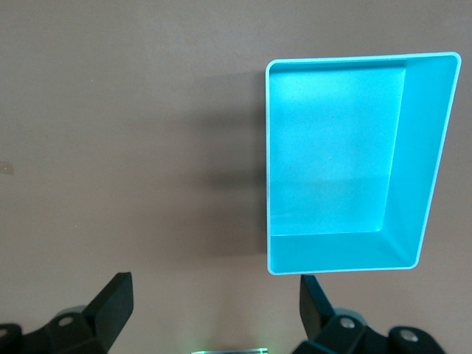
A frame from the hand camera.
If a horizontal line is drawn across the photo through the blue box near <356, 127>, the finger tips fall below it.
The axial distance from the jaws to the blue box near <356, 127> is 0.324 m.
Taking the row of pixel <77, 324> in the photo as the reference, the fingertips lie above it.
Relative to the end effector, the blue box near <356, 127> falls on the right.
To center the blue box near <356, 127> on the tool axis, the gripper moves 0.212 m to the right and 0.108 m up.
